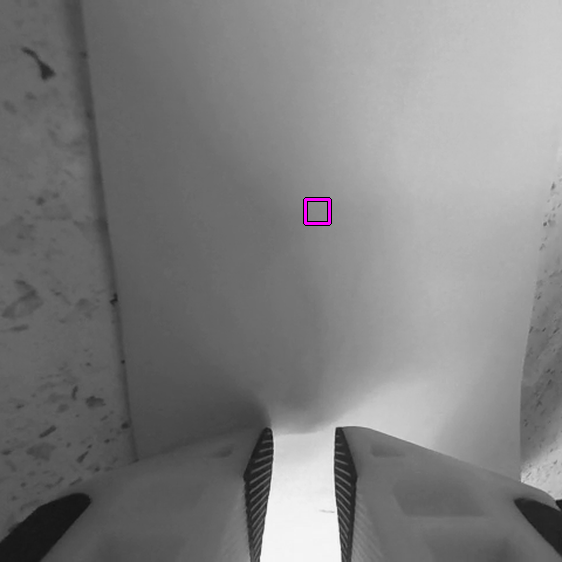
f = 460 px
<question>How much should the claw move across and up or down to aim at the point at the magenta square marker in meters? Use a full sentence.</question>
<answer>To center the point at the magenta square marker on the tool axis, the gripper moves 0.003 m to the right and 0.049 m up.</answer>
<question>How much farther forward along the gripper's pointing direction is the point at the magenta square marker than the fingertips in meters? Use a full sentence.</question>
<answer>Counting only the direction the gripper points, the point at the magenta square marker is ahead of the jaw tips by 0.005 m.</answer>
